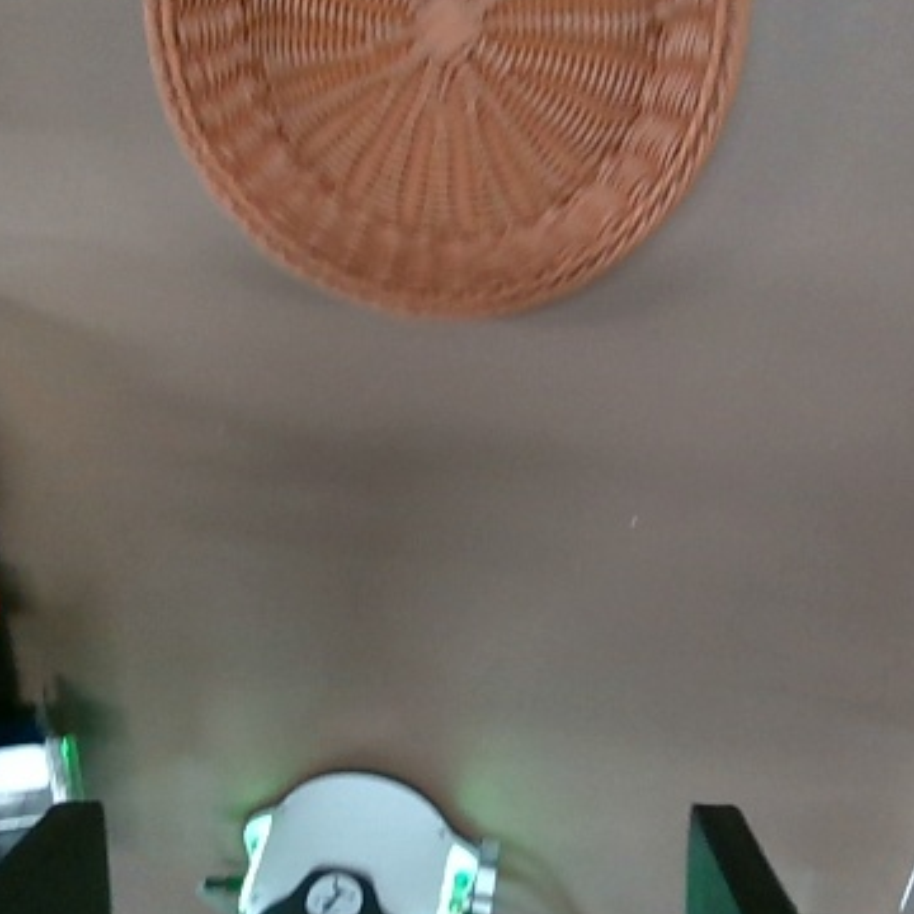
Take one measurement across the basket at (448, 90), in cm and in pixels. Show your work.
Physical size ≈ 28.4 cm
Opposite edges: (163, 99), (729, 99)
Size in pixels = 729 − 163 = 566 px
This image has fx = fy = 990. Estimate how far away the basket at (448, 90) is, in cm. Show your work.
Depth = focal length × physical size / size in pixels = 990 × 28.4 / 566 = 49.7 cm
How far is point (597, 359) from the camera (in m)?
0.595
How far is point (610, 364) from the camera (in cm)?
59.6
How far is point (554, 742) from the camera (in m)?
0.726
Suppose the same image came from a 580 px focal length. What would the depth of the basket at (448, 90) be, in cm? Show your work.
Depth = focal length × physical size / size in pixels = 580 × 28.4 / 566 = 29.1 cm
